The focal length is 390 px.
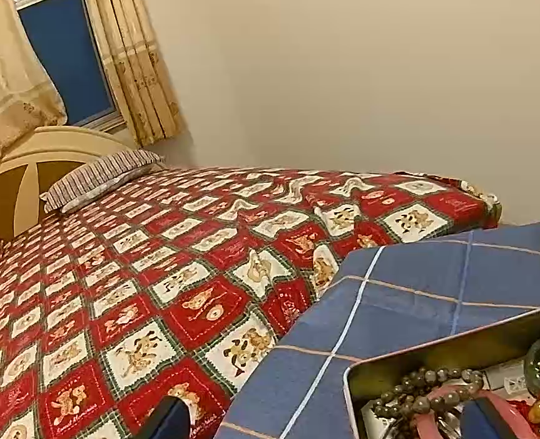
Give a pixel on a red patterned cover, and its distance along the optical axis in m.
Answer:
(101,334), 0.443 m

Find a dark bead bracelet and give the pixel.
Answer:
(420,381)

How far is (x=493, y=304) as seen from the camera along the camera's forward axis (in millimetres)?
297

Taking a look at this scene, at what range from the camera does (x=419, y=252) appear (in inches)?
14.90

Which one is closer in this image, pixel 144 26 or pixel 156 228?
pixel 156 228

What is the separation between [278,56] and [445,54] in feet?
3.195

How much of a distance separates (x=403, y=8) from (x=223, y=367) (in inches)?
59.24

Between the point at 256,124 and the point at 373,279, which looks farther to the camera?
the point at 256,124

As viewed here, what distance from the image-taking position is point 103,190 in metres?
1.710

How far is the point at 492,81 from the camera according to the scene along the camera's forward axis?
3.858 ft

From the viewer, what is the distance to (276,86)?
212.0 cm

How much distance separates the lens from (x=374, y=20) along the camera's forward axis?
1451mm

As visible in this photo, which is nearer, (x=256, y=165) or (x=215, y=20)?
(x=215, y=20)

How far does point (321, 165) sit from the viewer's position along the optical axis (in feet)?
6.986

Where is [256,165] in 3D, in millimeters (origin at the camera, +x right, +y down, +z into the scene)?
(-99, -376, 2637)

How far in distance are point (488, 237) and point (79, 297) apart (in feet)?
2.162

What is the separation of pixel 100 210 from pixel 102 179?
0.392 metres

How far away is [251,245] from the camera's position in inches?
21.37

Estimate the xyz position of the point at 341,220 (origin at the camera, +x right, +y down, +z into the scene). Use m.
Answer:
(0.101, 0.001, 0.538)
